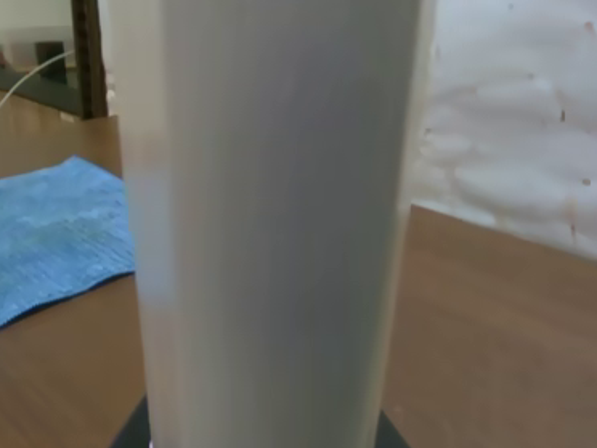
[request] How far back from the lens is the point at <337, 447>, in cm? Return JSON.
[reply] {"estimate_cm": 6.2}
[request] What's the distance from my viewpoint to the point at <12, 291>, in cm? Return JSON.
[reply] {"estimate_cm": 38.6}
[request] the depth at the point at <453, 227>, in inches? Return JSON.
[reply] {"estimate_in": 20.2}
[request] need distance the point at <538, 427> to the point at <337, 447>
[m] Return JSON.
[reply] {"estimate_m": 0.274}
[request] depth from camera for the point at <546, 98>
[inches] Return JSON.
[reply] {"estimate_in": 17.9}
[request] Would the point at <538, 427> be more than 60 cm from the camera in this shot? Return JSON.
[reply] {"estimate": false}
